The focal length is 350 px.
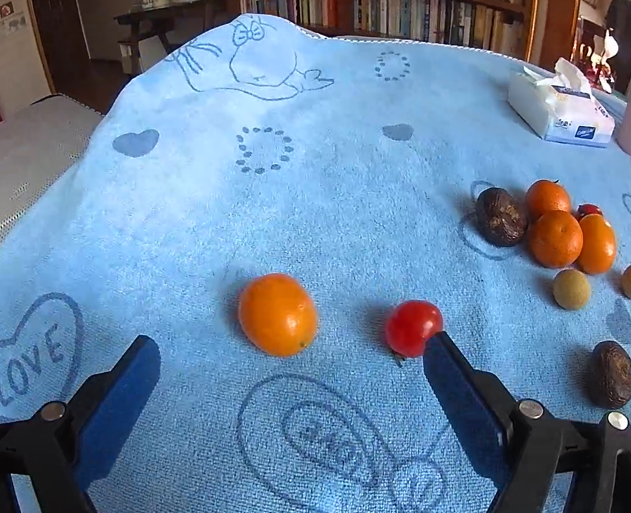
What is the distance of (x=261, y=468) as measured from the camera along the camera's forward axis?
5.06 inches

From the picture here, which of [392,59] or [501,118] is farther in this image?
[392,59]

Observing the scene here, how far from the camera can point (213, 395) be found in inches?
5.93

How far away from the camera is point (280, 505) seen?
0.387 ft

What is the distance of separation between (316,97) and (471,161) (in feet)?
0.58

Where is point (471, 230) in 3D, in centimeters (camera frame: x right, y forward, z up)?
(10.7, 22.3, 1.7)

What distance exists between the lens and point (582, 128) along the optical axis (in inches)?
11.55

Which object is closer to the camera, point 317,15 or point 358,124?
point 358,124

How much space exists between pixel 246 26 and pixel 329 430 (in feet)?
1.22

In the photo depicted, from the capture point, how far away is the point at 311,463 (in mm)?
133

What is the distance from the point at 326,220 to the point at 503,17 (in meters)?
1.29

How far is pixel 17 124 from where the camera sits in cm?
129.7

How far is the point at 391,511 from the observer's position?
11.6 cm

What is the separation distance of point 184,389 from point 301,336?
6.2cm

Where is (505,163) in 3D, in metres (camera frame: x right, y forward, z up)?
(0.172, 0.274, 0.081)

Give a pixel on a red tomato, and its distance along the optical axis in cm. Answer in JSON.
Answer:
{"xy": [412, 328], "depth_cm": 15.4}

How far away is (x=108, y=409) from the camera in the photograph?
0.07 meters

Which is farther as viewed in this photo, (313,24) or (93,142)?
(313,24)

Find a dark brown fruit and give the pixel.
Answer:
(611,374)
